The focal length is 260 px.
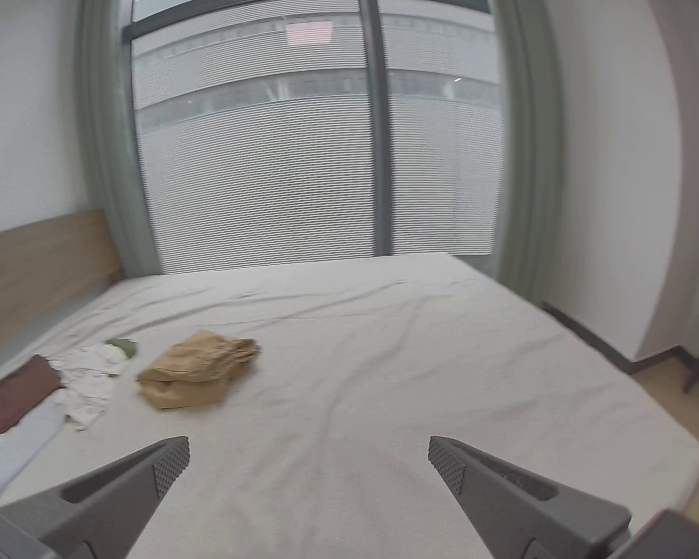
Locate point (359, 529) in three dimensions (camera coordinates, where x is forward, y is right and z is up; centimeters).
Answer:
(23.4, 2.5, -30.2)

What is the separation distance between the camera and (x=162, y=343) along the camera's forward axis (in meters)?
0.624

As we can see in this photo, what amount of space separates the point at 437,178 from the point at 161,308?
149.3cm

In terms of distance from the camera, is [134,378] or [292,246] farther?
[292,246]

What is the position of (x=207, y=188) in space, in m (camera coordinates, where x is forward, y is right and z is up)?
(1.332, -0.800, 0.545)

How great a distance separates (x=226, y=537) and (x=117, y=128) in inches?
69.84

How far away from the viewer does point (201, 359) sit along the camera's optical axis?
0.449 m

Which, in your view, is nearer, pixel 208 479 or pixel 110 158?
pixel 208 479

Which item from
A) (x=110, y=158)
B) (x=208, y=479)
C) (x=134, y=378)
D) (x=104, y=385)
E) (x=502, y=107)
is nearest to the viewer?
(x=208, y=479)

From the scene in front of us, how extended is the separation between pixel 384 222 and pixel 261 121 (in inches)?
34.46

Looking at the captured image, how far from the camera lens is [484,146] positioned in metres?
1.357

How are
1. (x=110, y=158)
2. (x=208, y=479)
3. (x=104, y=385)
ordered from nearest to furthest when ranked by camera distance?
(x=208, y=479) → (x=104, y=385) → (x=110, y=158)

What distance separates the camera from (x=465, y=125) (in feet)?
4.306

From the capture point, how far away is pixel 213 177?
1.321 m

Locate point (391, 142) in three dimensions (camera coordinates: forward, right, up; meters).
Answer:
(1.318, 0.236, 0.720)

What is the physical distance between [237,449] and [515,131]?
177.0 centimetres

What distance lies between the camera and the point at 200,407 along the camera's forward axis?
416 millimetres

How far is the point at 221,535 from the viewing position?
20.4 centimetres

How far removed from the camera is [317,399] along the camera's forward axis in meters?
0.453

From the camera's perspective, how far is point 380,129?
127.9cm

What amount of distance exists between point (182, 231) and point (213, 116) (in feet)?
2.286

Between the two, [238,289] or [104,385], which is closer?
[104,385]

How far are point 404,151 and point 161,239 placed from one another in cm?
150.9
